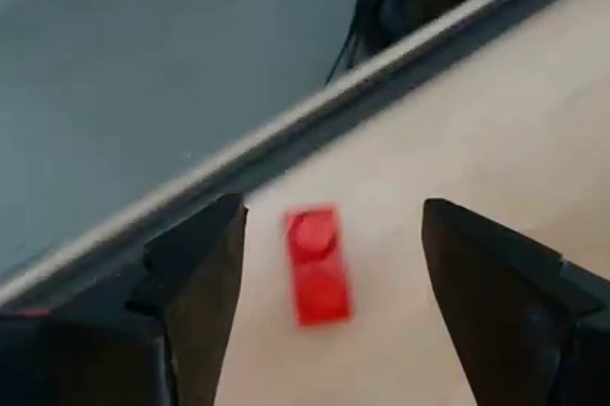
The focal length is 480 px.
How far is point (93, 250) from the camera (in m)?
0.261
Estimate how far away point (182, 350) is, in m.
0.065
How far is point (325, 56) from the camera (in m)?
1.224
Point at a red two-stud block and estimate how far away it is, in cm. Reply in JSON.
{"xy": [319, 273], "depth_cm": 26.4}
